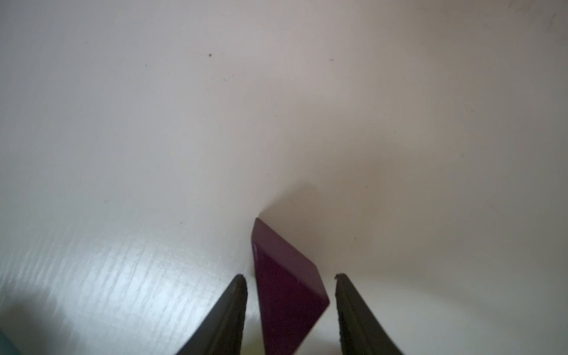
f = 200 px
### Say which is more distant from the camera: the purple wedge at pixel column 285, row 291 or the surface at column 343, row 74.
Looks like the surface at column 343, row 74.

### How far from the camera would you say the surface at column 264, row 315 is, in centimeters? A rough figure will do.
8 cm or so.

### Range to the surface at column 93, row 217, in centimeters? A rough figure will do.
The camera is 9 cm from the surface at column 93, row 217.

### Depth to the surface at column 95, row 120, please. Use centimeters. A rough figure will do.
The surface at column 95, row 120 sits about 9 cm away.

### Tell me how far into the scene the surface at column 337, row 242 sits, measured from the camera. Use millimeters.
110 mm from the camera.

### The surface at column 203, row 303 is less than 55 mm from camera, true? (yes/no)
no

